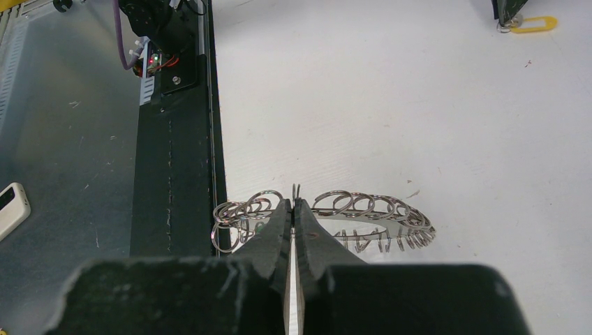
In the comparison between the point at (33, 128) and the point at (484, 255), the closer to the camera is the point at (484, 255).
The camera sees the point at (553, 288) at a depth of 28 cm.
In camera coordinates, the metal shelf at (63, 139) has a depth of 55 cm.
